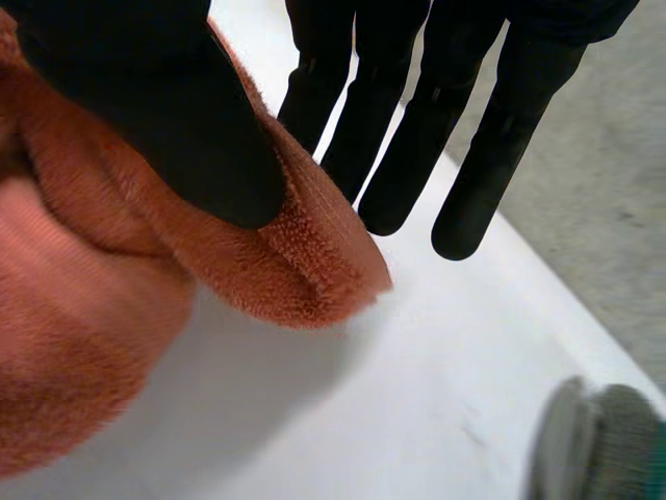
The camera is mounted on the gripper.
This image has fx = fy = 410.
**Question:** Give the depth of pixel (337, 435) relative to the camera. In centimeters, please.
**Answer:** 18.0 centimeters

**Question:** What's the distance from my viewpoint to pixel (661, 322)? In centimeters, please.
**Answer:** 49.4 centimeters

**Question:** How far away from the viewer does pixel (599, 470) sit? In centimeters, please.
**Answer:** 23.3 centimeters

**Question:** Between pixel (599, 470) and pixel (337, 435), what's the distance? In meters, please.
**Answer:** 0.167 meters

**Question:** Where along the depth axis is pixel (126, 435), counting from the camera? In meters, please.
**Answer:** 0.132 meters

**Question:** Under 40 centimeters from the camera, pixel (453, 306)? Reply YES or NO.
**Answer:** YES

